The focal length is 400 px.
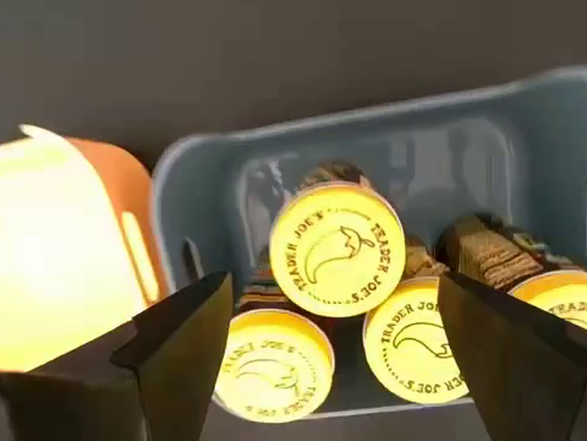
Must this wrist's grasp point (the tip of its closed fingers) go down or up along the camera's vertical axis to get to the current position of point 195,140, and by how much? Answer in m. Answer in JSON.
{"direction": "up", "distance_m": 0.054}

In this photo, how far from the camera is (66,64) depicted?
240 millimetres

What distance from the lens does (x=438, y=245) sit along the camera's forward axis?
0.795 feet

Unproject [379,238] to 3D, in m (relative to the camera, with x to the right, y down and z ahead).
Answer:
(0.030, 0.006, 0.137)

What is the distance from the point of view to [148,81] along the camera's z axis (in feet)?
0.783

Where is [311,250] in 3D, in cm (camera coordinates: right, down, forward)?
(0.6, 1.1, 13.9)

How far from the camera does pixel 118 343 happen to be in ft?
0.214

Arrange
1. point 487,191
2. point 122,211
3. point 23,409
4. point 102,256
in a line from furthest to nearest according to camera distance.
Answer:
point 102,256
point 487,191
point 122,211
point 23,409

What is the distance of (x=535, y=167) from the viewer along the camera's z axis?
22.4cm

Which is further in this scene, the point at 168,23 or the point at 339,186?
the point at 168,23

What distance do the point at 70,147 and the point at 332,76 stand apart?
0.463 ft

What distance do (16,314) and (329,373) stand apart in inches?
9.66

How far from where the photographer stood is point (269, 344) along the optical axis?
15.3 centimetres

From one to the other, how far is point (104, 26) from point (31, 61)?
0.052 meters

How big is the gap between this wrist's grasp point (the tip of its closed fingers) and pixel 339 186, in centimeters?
4.2

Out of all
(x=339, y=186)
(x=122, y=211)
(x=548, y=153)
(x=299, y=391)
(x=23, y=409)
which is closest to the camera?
(x=23, y=409)

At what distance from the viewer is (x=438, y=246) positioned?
0.242 m

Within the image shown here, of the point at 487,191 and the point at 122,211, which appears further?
the point at 487,191

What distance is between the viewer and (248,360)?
6.09 inches

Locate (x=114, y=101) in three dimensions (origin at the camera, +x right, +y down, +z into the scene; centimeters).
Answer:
(-10.9, -7.3, 24.3)

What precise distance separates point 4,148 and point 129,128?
68 mm

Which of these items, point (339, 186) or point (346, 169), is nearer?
point (339, 186)

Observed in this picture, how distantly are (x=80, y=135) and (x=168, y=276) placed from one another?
0.129 m

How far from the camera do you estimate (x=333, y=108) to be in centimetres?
23.3

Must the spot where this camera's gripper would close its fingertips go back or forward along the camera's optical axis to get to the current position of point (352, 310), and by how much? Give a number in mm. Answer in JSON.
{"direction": "forward", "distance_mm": 37}

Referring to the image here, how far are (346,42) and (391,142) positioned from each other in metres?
0.062

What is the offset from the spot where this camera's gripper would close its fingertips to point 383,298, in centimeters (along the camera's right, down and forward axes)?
(2.0, 0.8, 3.4)
